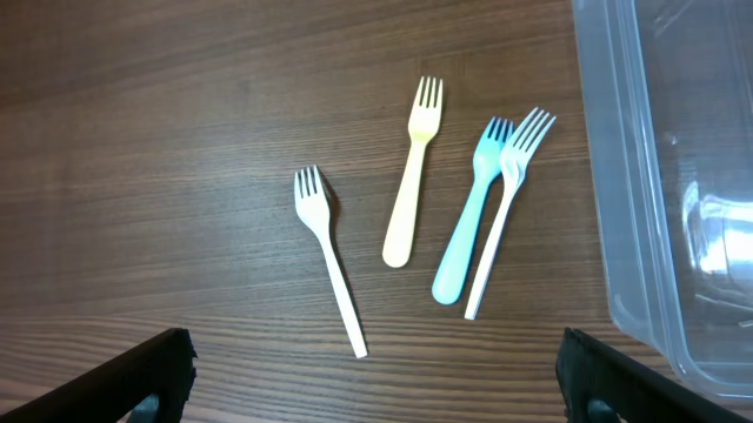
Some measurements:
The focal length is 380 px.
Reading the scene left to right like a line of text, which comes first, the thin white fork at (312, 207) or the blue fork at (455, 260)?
the thin white fork

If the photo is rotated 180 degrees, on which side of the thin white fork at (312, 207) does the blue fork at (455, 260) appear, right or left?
left

